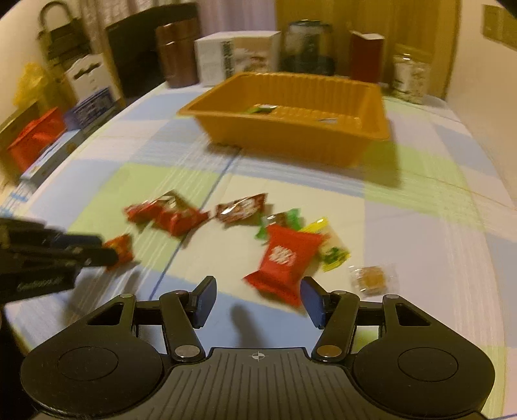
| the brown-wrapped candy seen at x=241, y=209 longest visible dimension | 5.0 cm. |
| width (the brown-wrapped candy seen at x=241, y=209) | 2.0 cm. |
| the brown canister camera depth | 44.9 cm. |
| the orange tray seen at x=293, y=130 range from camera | 26.0 cm. |
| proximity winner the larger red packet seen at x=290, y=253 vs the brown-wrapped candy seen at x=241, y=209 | The larger red packet. |
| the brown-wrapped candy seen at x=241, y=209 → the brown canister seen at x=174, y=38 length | 53.9 cm. |
